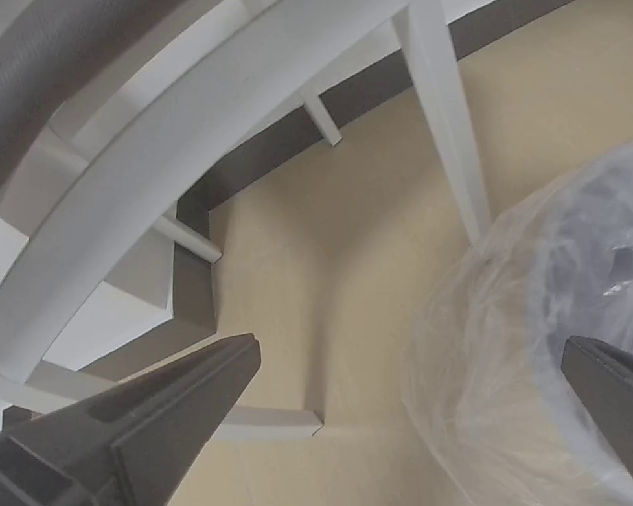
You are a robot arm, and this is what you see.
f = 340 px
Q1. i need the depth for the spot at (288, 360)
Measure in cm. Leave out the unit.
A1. 50.4

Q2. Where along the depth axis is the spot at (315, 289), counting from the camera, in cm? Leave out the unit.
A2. 52.9

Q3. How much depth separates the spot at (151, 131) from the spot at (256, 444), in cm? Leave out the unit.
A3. 34.7

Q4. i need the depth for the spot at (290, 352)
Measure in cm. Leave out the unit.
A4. 50.8

